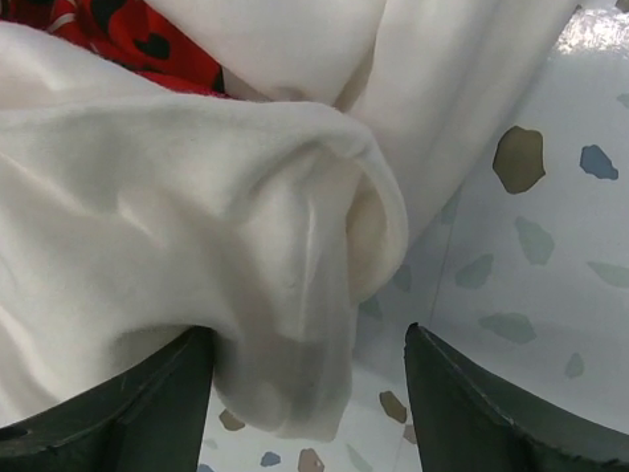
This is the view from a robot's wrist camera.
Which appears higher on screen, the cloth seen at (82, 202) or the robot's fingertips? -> the cloth seen at (82, 202)
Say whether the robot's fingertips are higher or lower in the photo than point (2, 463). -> higher
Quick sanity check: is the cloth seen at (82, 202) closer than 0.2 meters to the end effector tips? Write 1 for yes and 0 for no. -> 1
